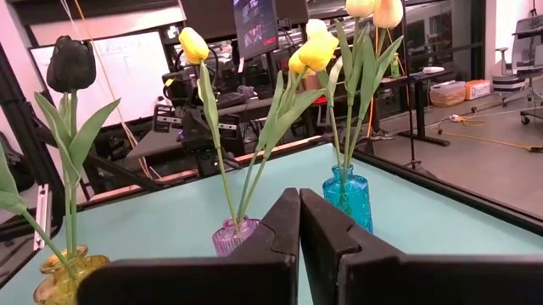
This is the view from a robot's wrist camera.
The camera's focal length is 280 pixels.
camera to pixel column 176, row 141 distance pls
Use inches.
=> Pixel column 176, row 141 lies at roughly 42.4 inches from the camera.
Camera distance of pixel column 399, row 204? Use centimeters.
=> Along the camera's viewing axis, pixel column 399, row 204 is 45.8 centimeters out.
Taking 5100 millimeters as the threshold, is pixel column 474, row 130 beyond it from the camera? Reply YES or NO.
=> NO
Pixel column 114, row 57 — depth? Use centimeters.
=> Relative to the camera, pixel column 114, row 57 sits at a depth of 294.6 centimeters.
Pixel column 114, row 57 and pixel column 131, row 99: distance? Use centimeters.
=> The real-world distance between pixel column 114, row 57 and pixel column 131, row 99 is approximately 47.2 centimeters.
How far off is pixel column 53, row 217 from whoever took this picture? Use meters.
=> Along the camera's viewing axis, pixel column 53, row 217 is 0.634 meters out.
